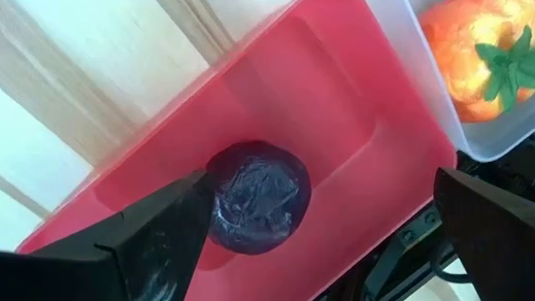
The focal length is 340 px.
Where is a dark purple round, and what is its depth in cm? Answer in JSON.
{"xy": [260, 198], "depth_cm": 16.7}
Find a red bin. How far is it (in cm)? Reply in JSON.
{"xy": [300, 74], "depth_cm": 20.7}
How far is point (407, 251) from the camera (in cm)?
25.3
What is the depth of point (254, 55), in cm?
19.6
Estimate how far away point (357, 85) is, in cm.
21.7
